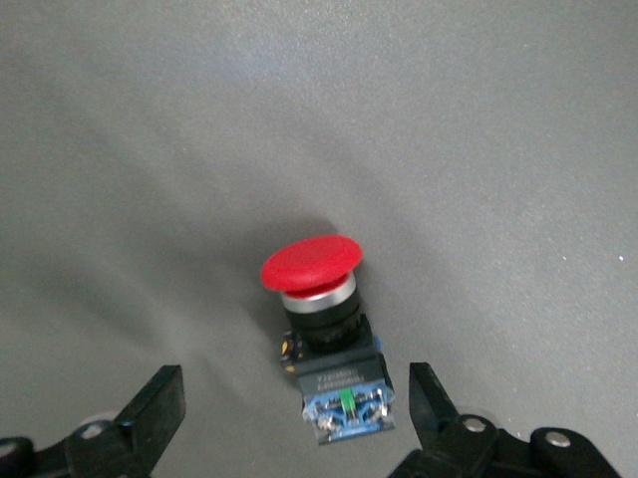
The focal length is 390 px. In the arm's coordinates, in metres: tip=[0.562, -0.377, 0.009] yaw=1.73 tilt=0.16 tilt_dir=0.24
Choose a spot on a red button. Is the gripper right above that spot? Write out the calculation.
Red button: at (319, 309)
Spot straight below the gripper: (297, 389)
Error right in the picture ≈ 0.010 m
Error up in the picture ≈ 0.044 m
Picture right, in the arm's axes = (cos(yaw), sin(yaw)) = (cos(1.73), sin(1.73)) = (-0.159, 0.987)
Picture up, in the arm's axes = (-sin(yaw), cos(yaw)) = (-0.987, -0.159)
Move = error right × picture right + error up × picture up = 0.010 × (-0.159, 0.987) + 0.044 × (-0.987, -0.159) = (-0.045, 0.003) m
Target = tip + move = (0.562, -0.377) + (-0.045, 0.003) = (0.517, -0.374) m
Length of the move = √((-0.045)² + 0.003²) = 0.045 m
Lined up (within 0.02 m)? 0.045 ≥ 0.02, so no
